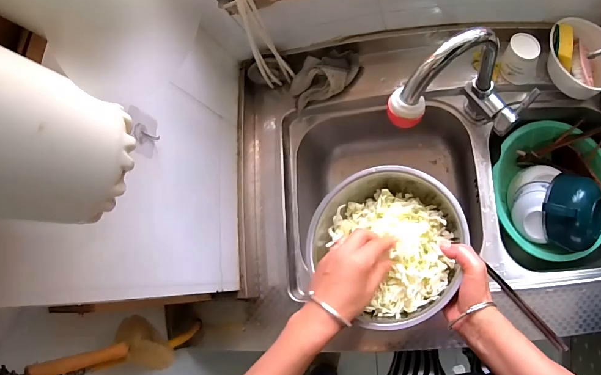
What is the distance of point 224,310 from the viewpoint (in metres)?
0.681

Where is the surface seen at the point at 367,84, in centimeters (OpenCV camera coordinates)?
(12.7, -20.7, 71.6)

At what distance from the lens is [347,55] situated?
672mm

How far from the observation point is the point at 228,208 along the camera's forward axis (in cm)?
63.3

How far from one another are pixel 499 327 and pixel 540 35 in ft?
1.718

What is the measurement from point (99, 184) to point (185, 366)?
60.2 cm

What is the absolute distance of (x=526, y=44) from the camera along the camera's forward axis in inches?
20.28

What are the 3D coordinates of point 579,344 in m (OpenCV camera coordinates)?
(0.854, 0.453, 0.841)

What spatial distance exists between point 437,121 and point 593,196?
13.65 inches

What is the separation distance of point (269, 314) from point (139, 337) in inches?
10.37

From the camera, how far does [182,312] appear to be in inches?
27.05

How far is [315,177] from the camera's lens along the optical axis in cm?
84.1

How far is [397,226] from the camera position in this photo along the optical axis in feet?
1.491

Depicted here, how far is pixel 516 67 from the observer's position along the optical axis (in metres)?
0.547

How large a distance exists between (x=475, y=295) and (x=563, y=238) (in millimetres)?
326

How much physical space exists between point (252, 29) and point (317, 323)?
45.9 cm

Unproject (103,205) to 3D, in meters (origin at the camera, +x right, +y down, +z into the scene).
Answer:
(-0.123, 0.007, 0.212)

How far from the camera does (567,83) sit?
0.520m
